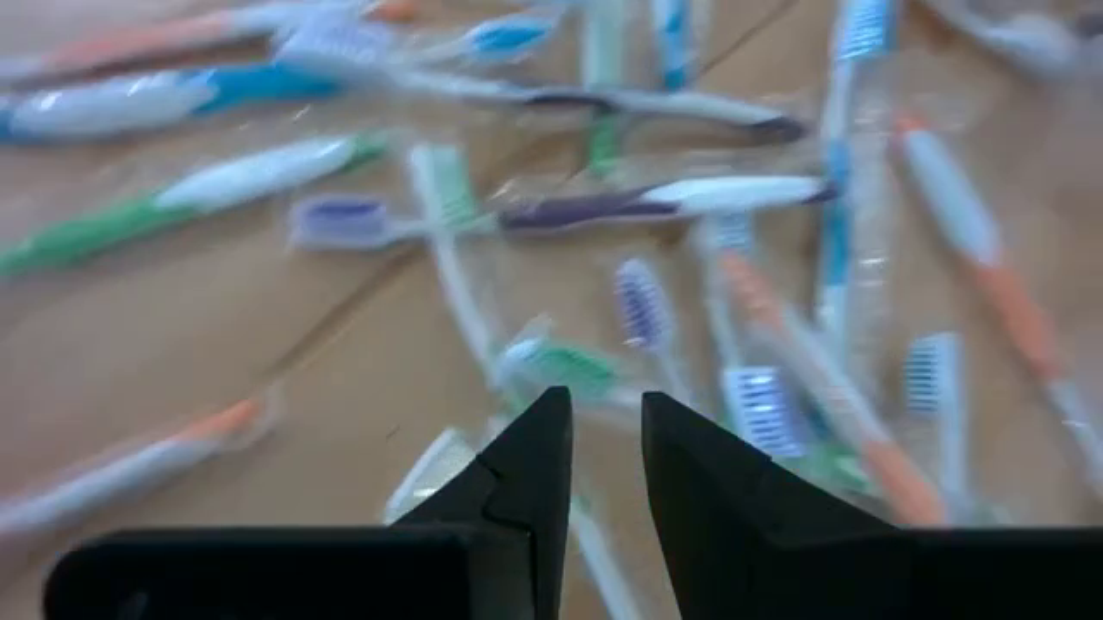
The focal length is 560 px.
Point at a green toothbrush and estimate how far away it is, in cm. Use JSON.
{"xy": [259, 174], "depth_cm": 18.2}
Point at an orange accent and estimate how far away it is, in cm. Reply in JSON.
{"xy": [914, 498], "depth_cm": 18.5}
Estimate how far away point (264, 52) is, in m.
0.191
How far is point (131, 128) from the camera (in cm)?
18.0
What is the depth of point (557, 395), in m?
0.104
